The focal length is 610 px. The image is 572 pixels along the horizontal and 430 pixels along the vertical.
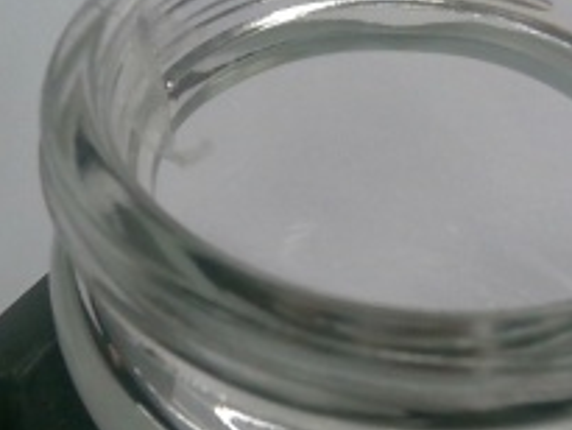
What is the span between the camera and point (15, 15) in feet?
0.805

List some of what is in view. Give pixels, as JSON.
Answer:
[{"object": "jar", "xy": [425, 275]}]

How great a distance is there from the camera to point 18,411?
0.066m

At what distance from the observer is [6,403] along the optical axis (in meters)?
0.065

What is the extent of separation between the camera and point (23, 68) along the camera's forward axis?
0.226 metres
